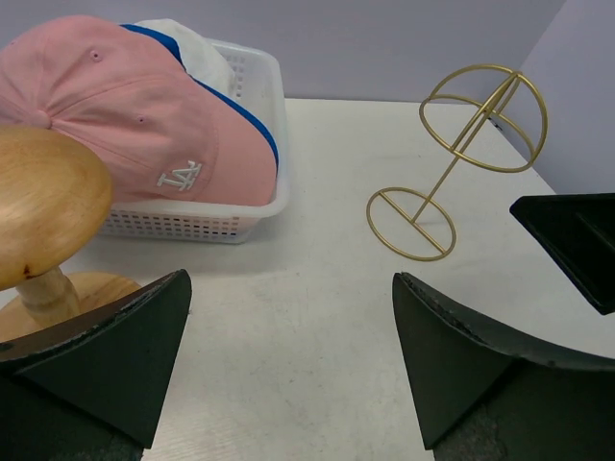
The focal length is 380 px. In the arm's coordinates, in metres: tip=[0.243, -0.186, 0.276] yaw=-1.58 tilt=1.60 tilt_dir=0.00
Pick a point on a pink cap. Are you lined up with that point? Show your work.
Pink cap: pixel (92, 81)
Going straight down, the gripper lands at: (232, 436)
Error right in the image ≈ -0.154 m
Error up in the image ≈ 0.193 m
Image right, in the arm's axes = (cos(yaw), sin(yaw)) = (cos(-1.58), sin(-1.58)) = (-0.009, -1.000)
Image up, in the arm's axes = (-sin(yaw), cos(yaw)) = (1.000, -0.009)
Move = error right * image right + error up * image up = -0.154 * (-0.009, -1.000) + 0.193 * (1.000, -0.009) = (0.194, 0.152) m
Goal = tip + move = (0.243, -0.186) + (0.194, 0.152) = (0.437, -0.034) m
Length of the move = sqrt(0.194^2 + 0.152^2) = 0.246 m
Lined up (within 0.02 m)? 0.246 >= 0.02, so no
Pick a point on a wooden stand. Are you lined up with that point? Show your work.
Wooden stand: pixel (56, 194)
Going straight down, the gripper lands at: (232, 436)
Error right in the image ≈ -0.121 m
Error up in the image ≈ 0.057 m
Image right, in the arm's axes = (cos(yaw), sin(yaw)) = (cos(-1.58), sin(-1.58)) = (-0.009, -1.000)
Image up, in the arm's axes = (-sin(yaw), cos(yaw)) = (1.000, -0.009)
Move = error right * image right + error up * image up = -0.121 * (-0.009, -1.000) + 0.057 * (1.000, -0.009) = (0.058, 0.120) m
Goal = tip + move = (0.243, -0.186) + (0.058, 0.120) = (0.301, -0.066) m
Length of the move = sqrt(0.058^2 + 0.120^2) = 0.133 m
Lined up (within 0.02 m)? 0.133 >= 0.02, so no
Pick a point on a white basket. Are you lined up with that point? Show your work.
White basket: pixel (176, 220)
Going straight down, the gripper lands at: (232, 436)
Error right in the image ≈ -0.092 m
Error up in the image ≈ 0.186 m
Image right, in the arm's axes = (cos(yaw), sin(yaw)) = (cos(-1.58), sin(-1.58)) = (-0.009, -1.000)
Image up, in the arm's axes = (-sin(yaw), cos(yaw)) = (1.000, -0.009)
Move = error right * image right + error up * image up = -0.092 * (-0.009, -1.000) + 0.186 * (1.000, -0.009) = (0.187, 0.090) m
Goal = tip + move = (0.243, -0.186) + (0.187, 0.090) = (0.430, -0.096) m
Length of the move = sqrt(0.187^2 + 0.090^2) = 0.208 m
Lined up (within 0.02 m)? 0.208 >= 0.02, so no
